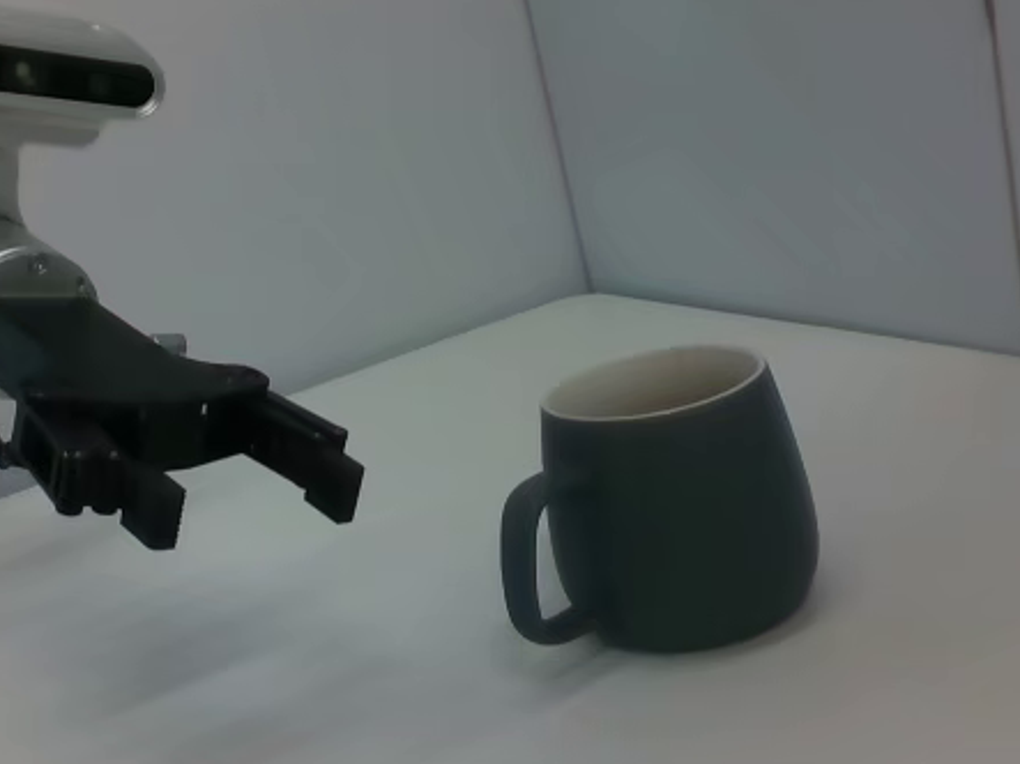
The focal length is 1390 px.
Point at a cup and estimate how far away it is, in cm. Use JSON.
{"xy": [675, 489], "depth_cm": 46.1}
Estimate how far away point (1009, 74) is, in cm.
62.0
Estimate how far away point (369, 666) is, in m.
0.525
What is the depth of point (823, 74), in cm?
72.5
